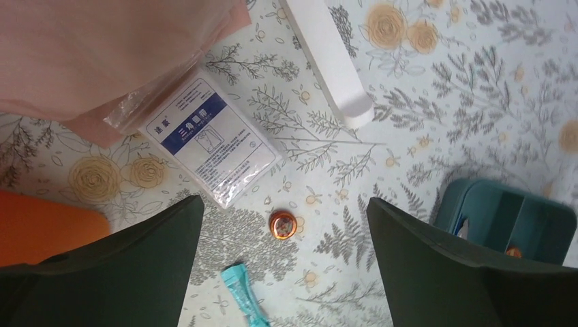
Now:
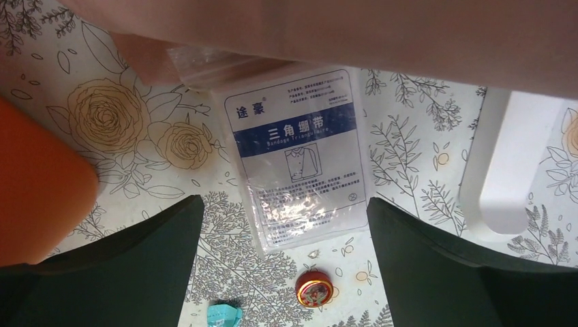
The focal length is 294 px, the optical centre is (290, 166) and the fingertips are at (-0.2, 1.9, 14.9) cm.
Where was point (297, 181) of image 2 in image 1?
[212, 151]
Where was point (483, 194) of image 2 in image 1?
[336, 100]
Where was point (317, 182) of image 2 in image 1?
[225, 146]
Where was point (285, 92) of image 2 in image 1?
[175, 107]
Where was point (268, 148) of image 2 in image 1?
[184, 141]
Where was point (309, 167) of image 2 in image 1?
[214, 140]
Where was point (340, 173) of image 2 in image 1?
[235, 134]
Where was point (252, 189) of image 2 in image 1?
[191, 171]
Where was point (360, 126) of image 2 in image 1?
[228, 102]
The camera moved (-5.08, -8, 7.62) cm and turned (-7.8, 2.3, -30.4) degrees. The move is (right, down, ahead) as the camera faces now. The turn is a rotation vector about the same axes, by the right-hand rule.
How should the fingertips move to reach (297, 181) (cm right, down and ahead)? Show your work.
In image 1: (212, 151)
Lens distortion: small
Corrected for the turn = (212, 151) rotated by (7.8, -2.3, 30.4) degrees = (227, 70)
Disparity in y = 70 - 181 = -111 px
Pixels from centre = 70 - 166 = -96 px
Depth = (focal length * move down - pixels from centre * move ahead) / disparity = (294 * (-8) - (-96) * 7.62) / (-111) = (-2352 - (-731.52)) / (-111) = -1620.48 / (-111) = 14.6 cm
Right of the camera = (x - centre x) * depth / focal length = (297 - 290) * 14.6 / 294 = 0.3 cm
Down from the camera = (y - centre y) * depth / focal length = (181 - 166) * 14.6 / 294 = 0.7 cm
Offset = (right, down, depth) - fingertips = (0.3, 0.7, 14.6) - (-0.2, 1.9, 14.9) = (0.5, -1.2, -0.3) cm
Between the fingers? maybe
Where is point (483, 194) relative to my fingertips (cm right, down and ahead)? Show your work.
In image 1: (336, 100)
Lens distortion: small
Corrected for the turn = (336, 100) rotated by (7.8, -2.3, 30.4) degrees = (364, 90)
Disparity in x = 364 - 483 = -119 px
Pixels from centre = 364 - 290 = 74 px
Depth = (focal length * move right - pixels from centre * move ahead) / disparity = (294 * (-5.08) - 74 * 7.62) / (-119) = (-1493.52 - 563.88) / (-119) = -2057.4 / (-119) = 17.3 cm
Right of the camera = (x - centre x) * depth / focal length = (483 - 290) * 17.3 / 294 = 11.4 cm
Down from the camera = (y - centre y) * depth / focal length = (194 - 166) * 17.3 / 294 = 1.6 cm
Offset = (right, down, depth) - fingertips = (11.4, 1.6, 17.3) - (-0.2, 1.9, 14.9) = (11.6, -0.3, 2.4) cm
Between the fingers? no
